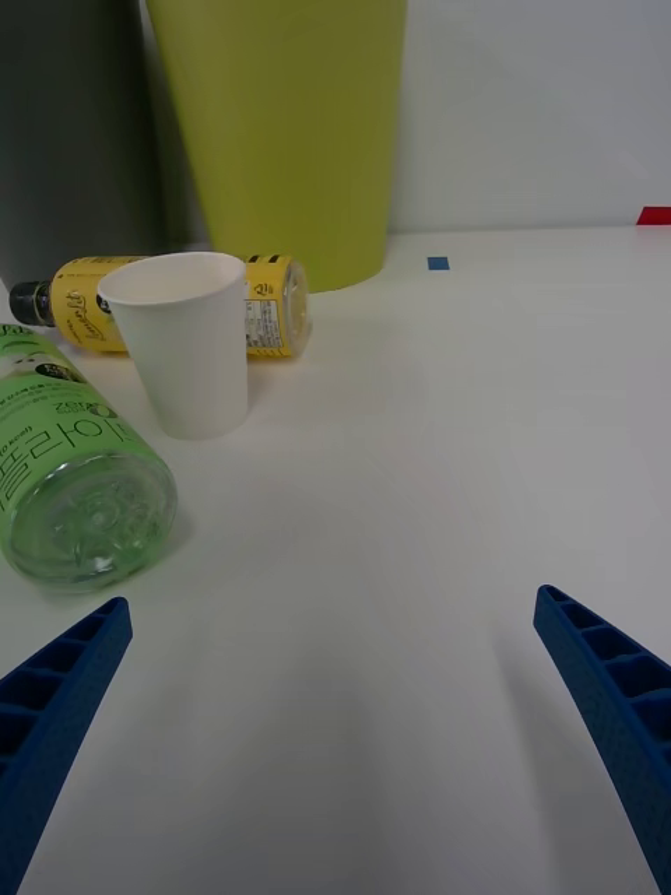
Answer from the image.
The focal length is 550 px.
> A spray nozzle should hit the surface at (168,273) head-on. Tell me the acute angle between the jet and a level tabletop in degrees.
33
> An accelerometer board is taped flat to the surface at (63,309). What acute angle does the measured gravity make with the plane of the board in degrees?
11
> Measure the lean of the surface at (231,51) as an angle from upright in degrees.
8
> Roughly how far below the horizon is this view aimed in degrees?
36
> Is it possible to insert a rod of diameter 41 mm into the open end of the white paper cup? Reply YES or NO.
YES
